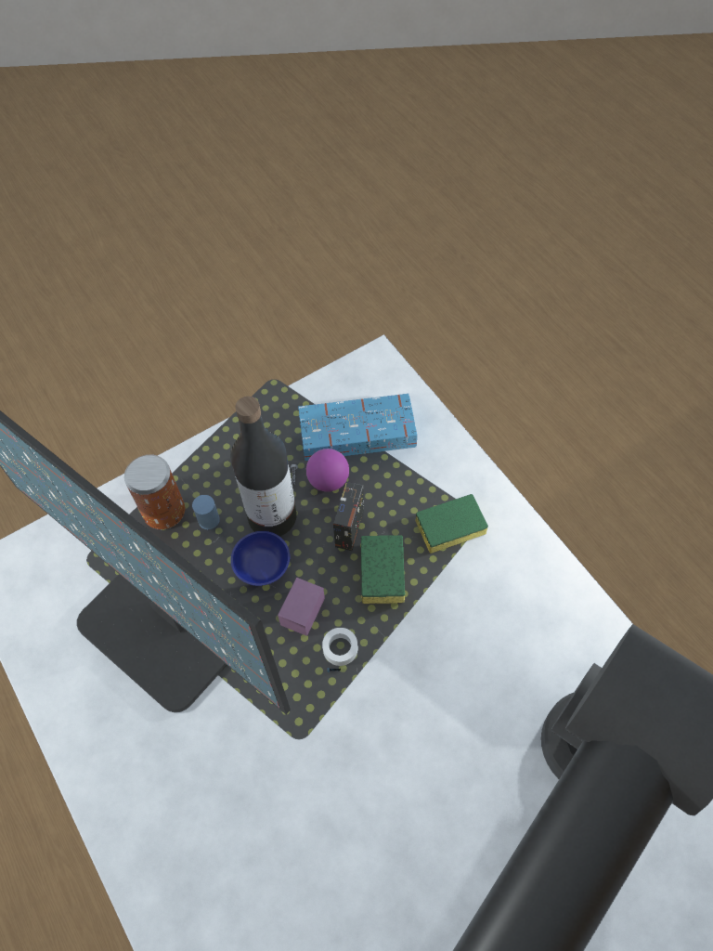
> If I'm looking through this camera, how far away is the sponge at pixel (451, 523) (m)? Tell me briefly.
Roughly 1.29 metres.
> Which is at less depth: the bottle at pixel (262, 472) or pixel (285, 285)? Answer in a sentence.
The bottle at pixel (262, 472) is closer to the camera.
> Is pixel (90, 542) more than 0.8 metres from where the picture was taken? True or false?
True.
